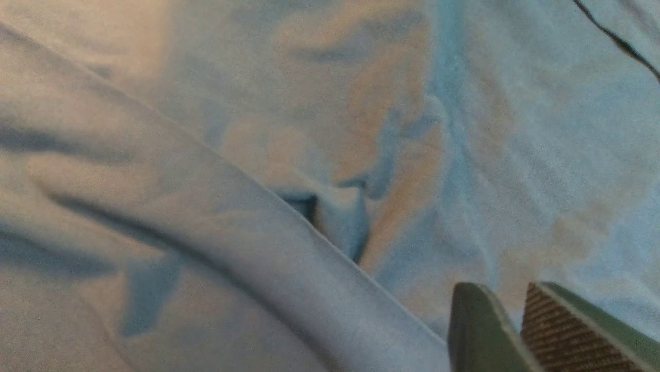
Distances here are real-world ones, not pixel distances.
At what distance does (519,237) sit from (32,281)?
0.24 meters

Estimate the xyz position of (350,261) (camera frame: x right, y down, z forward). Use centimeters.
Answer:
(0.5, 3.3, 23.2)

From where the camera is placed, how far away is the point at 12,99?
0.23 m

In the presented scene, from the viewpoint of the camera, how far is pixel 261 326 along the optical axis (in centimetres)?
22.0

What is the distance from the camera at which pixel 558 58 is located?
29.1cm

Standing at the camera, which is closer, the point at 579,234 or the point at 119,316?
the point at 119,316

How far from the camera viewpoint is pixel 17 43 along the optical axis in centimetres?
24.6

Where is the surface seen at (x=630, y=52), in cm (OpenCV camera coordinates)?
(18.7, -9.1, 30.3)

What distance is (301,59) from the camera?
25.6cm

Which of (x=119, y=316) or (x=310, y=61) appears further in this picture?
(x=310, y=61)

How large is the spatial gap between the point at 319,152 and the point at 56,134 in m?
0.13

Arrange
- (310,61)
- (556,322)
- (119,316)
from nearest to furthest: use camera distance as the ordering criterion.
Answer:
(556,322), (119,316), (310,61)

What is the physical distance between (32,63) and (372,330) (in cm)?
22.1

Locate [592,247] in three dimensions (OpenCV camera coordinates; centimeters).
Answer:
(13.8, 2.9, 25.8)

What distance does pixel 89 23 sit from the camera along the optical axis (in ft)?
0.84

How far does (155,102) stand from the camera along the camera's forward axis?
0.24m

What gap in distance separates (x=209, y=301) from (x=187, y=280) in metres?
0.01

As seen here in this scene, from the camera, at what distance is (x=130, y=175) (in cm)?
23.1

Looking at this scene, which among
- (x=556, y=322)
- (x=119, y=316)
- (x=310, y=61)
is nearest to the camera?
(x=556, y=322)

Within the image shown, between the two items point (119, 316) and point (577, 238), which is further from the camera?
point (577, 238)

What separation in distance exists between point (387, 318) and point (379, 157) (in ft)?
0.27

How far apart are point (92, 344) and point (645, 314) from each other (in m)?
0.28

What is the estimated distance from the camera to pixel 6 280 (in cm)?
20.9
